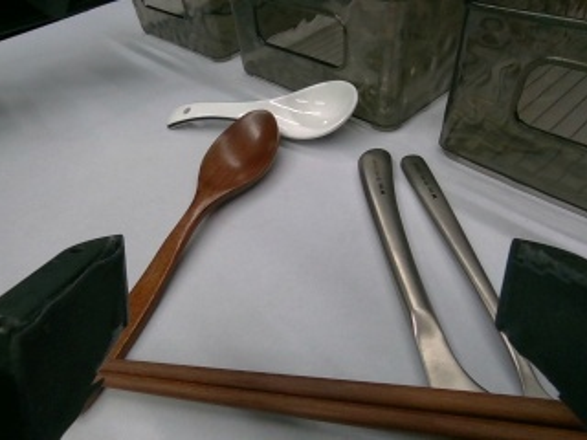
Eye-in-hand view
Relative to the camera, the surface at (553, 77) is deeper than the surface at (307, 409) by 13.2 centimetres.
From the lens, the surface at (4, 308) is about 5.8 centimetres away.
The surface at (345, 114) has a depth from the camera of 22.6 centimetres.
Between the surface at (136, 409) and the surface at (481, 167), the nearer to the camera turns out to be the surface at (136, 409).
The distance from the camera to the surface at (542, 145) is 17.9 centimetres.
